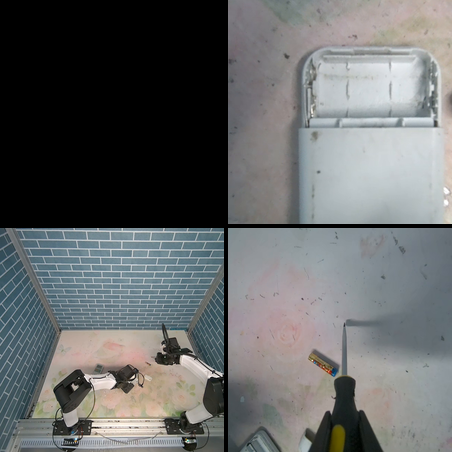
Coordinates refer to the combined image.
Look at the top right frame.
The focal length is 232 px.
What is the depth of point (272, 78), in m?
0.099
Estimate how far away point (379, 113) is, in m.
0.097
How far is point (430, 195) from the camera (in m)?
0.087
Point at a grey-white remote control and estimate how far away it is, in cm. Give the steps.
Location: (371, 188)
Edge pixels: (299, 180), (443, 180)
Size in the image = 443 - 299 = 144 px
True size ≈ 5.4 cm
Depth = focal length × true size / size in the image = 232 × 5.4 / 144 = 8.7 cm
